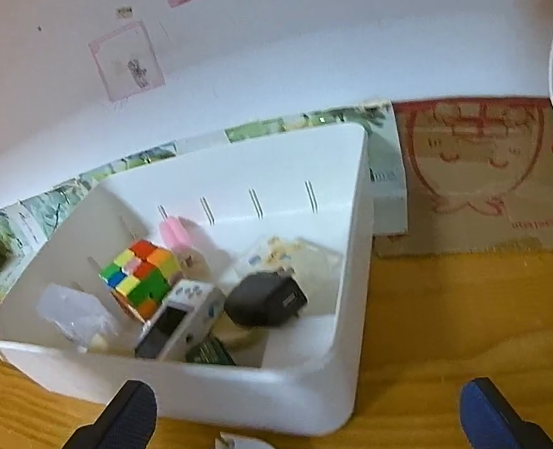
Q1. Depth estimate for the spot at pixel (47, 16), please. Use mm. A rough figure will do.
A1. 321 millimeters

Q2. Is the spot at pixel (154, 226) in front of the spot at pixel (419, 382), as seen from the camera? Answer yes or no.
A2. no

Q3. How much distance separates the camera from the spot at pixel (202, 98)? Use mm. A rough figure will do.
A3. 353 millimeters

